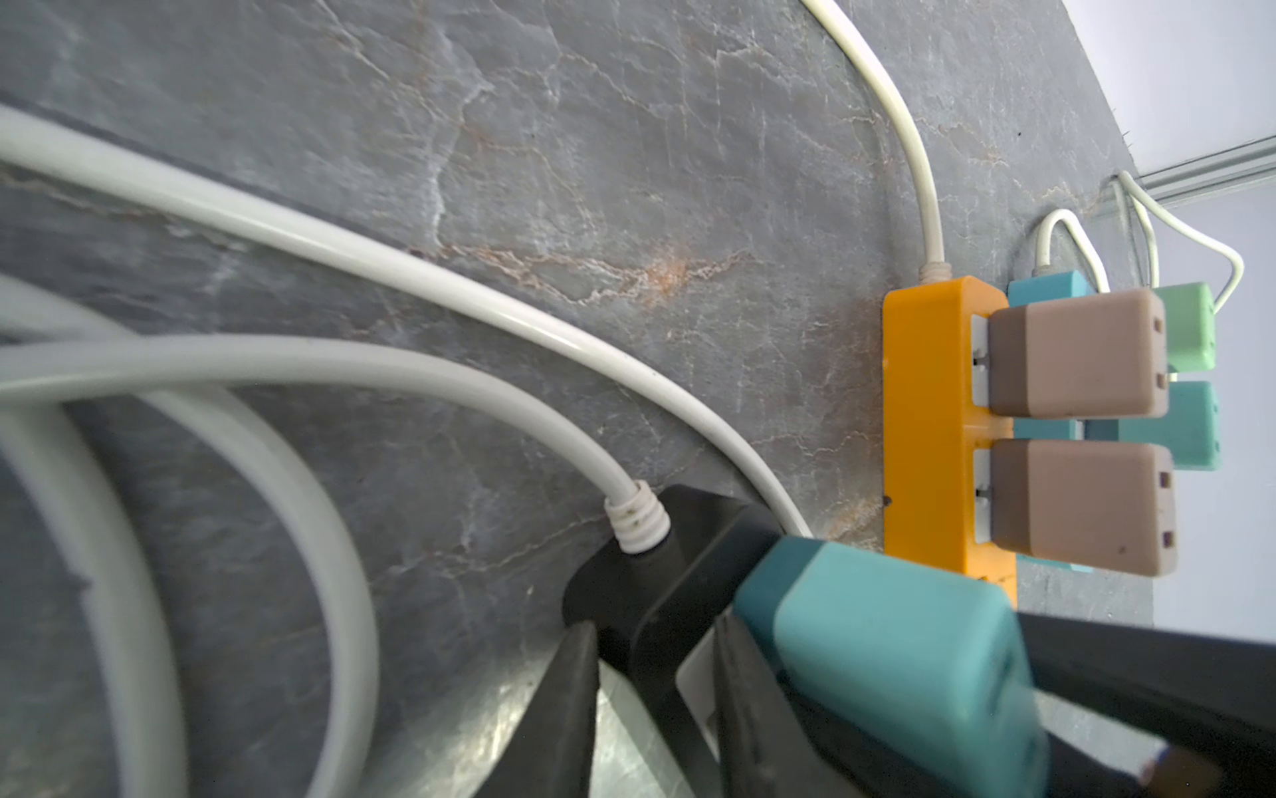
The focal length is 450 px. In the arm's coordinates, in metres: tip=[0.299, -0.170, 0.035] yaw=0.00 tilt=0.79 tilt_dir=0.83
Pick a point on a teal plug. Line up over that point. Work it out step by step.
Teal plug: pixel (891, 657)
Where the gripper would land: (642, 651)
Error right in the picture: about 0.019 m
Error up in the picture: about 0.009 m
Picture right, in the arm's axes = (cos(yaw), sin(yaw)) = (cos(0.00), sin(0.00)) = (1.000, 0.000)
Picture up, in the arm's axes = (-sin(yaw), cos(yaw)) = (0.000, 1.000)
Move = error right * picture right + error up * picture up = 0.019 * (1.000, 0.000) + 0.009 * (0.000, 1.000) = (0.019, 0.009) m
New position = tip + move = (0.299, -0.170) + (0.019, 0.009) = (0.318, -0.161) m
Length of the move = sqrt(0.019^2 + 0.009^2) = 0.021 m
Lined up already (within 0.02 m)? 0.021 >= 0.02, so no
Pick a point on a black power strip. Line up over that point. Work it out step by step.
Black power strip: pixel (690, 546)
Where the gripper would land: (642, 651)
Error right in the picture: about 0.012 m
Error up in the picture: about 0.018 m
Picture right, in the arm's axes = (cos(yaw), sin(yaw)) = (cos(0.00), sin(0.00)) = (1.000, 0.000)
Picture up, in the arm's axes = (-sin(yaw), cos(yaw)) = (0.000, 1.000)
Move = error right * picture right + error up * picture up = 0.012 * (1.000, 0.000) + 0.018 * (0.000, 1.000) = (0.012, 0.018) m
New position = tip + move = (0.299, -0.170) + (0.012, 0.018) = (0.311, -0.152) m
Length of the move = sqrt(0.012^2 + 0.018^2) = 0.022 m
Lined up already (within 0.02 m)? 0.022 >= 0.02, so no
